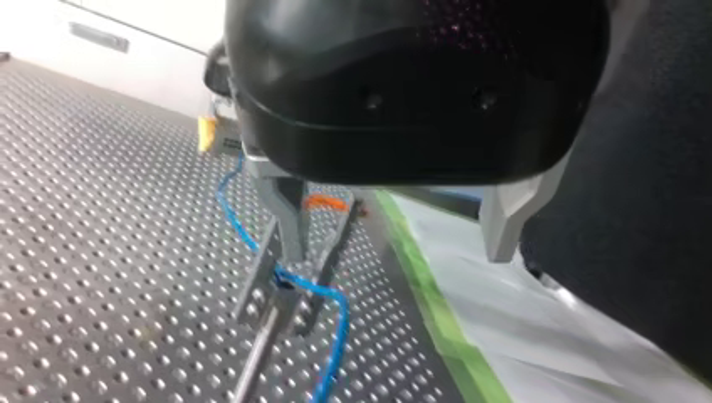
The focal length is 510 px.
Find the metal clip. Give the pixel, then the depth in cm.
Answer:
[276,291], 19.7 cm

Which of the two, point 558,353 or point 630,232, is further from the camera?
point 630,232

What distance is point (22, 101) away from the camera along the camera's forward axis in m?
0.574

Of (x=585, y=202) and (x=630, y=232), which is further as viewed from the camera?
(x=585, y=202)

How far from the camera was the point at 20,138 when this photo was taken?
1.624 feet

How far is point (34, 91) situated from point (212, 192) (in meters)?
0.268

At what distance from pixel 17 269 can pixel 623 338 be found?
27.92 inches

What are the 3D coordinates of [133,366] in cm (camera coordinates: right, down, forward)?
(-13.1, 8.6, 29.5)

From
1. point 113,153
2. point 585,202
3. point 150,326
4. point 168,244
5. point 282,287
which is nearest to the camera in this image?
point 282,287

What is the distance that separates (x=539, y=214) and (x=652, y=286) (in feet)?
0.756

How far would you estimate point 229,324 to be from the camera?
1.193 feet

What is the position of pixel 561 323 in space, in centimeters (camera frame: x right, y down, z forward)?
(26.6, 14.1, 68.1)

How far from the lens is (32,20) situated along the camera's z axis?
1079 mm

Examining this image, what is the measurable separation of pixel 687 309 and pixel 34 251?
753mm

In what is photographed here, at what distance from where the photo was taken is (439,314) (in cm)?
51.2

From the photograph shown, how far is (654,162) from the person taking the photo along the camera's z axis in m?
0.753

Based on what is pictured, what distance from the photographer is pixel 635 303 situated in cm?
73.9

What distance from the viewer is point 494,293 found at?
2.161 ft

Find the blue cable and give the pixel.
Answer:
(235, 220)
